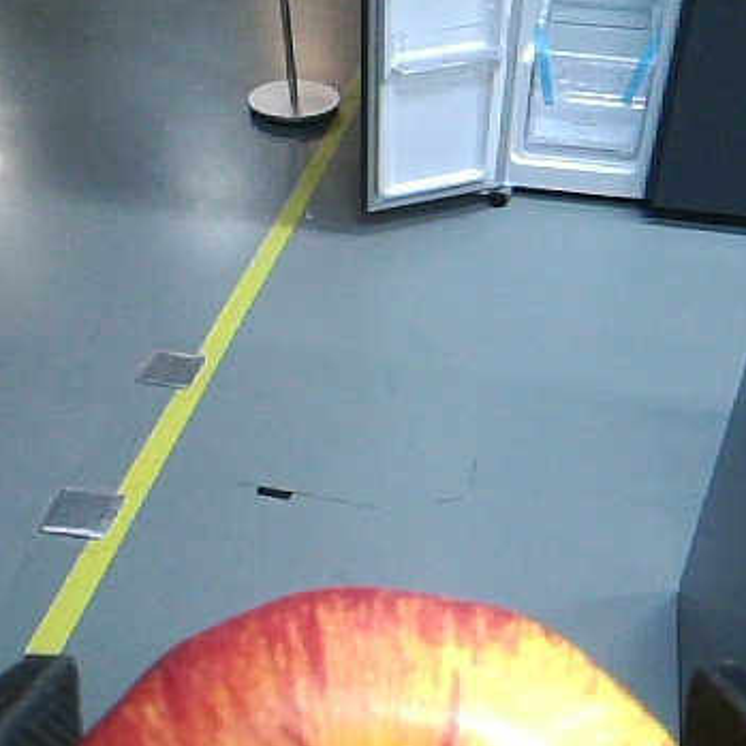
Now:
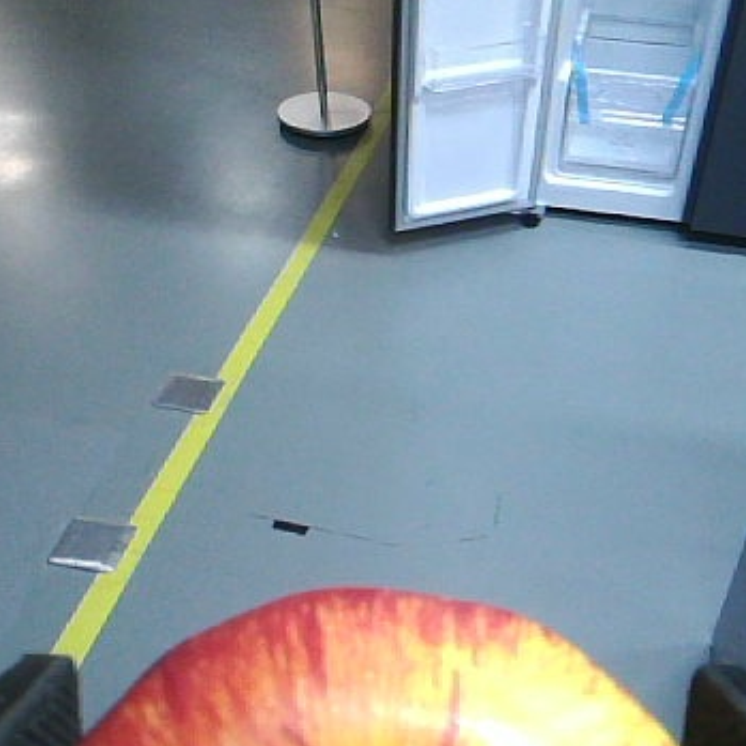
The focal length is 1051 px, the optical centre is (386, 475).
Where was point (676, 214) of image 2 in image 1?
[638, 192]
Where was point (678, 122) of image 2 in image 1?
[638, 102]
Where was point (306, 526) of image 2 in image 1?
[290, 492]
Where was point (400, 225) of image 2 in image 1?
[372, 206]
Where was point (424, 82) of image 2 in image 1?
[393, 64]
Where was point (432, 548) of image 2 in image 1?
[411, 509]
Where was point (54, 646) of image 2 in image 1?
[48, 611]
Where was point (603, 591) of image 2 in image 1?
[575, 545]
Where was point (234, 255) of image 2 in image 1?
[210, 238]
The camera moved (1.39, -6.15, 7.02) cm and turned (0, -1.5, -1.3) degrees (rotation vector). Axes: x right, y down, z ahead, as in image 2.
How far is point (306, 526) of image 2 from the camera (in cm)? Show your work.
Same point in image 1: (290, 492)
Lens distortion: small
Corrected for the turn = (290, 492) rotated by (0, 1.5, 1.3) degrees = (317, 490)
Parallax in y = 490 - 526 = -36 px
Pixels from centre = 490 - 475 = 15 px
Depth = (focal length * move down - pixels from centre * move ahead) / parallax = (1051 * (-6.15) - 15 * 7.02) / (-36) = (-6463.65 - 105.3) / (-36) = -6568.95 / (-36) = 182.5 cm
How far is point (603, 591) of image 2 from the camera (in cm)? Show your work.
Same point in image 1: (575, 545)
Lens distortion: small
Corrected for the turn = (575, 545) rotated by (0, 1.5, 1.3) degrees = (602, 550)
Parallax in y = 550 - 591 = -41 px
Pixels from centre = 550 - 475 = 75 px
Depth = (focal length * move down - pixels from centre * move ahead) / parallax = (1051 * (-6.15) - 75 * 7.02) / (-41) = (-6463.65 - 526.5) / (-41) = -6990.15 / (-41) = 170.5 cm
